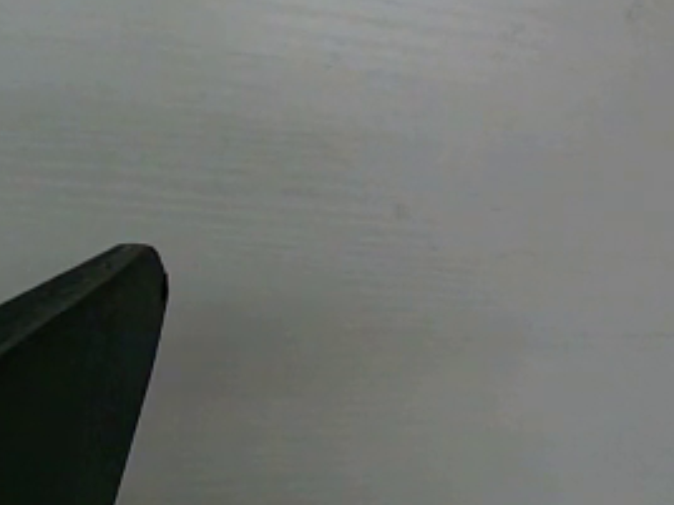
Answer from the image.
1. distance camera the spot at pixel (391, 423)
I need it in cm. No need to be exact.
33 cm
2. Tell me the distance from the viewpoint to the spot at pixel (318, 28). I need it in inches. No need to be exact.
11 in
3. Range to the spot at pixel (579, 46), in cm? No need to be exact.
30 cm
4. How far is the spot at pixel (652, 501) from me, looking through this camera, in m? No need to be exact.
0.35 m
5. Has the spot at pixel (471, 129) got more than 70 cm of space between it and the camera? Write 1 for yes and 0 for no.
0
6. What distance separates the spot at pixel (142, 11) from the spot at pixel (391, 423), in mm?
149 mm
